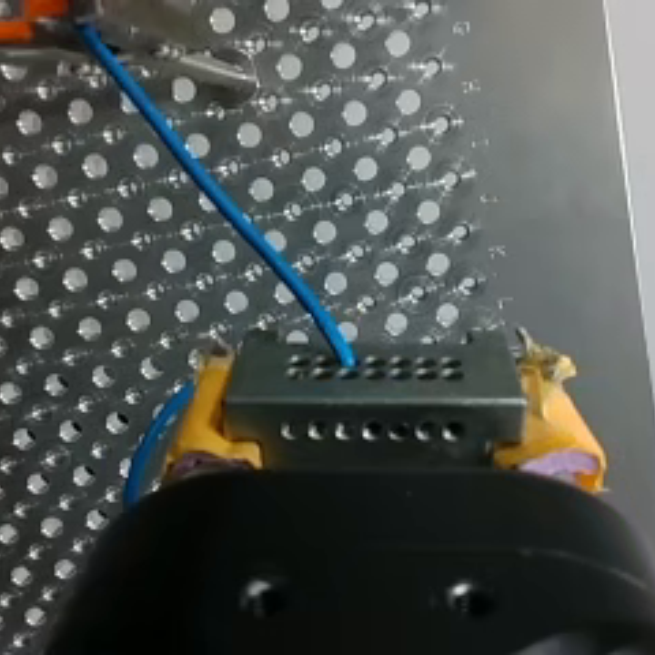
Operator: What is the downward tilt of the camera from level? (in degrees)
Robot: 76°
